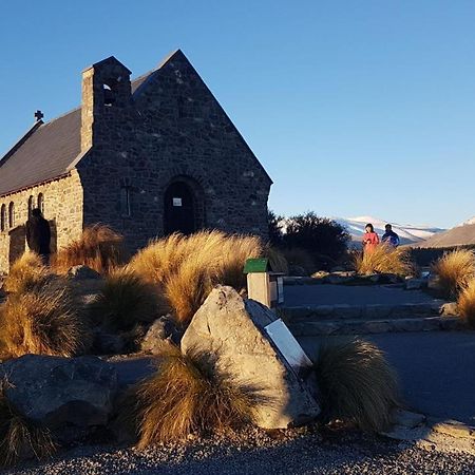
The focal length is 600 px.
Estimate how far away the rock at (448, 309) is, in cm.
1043.8
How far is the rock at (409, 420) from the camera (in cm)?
514.8
